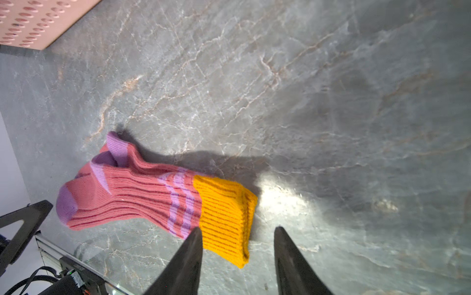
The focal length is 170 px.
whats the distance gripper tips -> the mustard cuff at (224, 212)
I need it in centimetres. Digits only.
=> 3.3
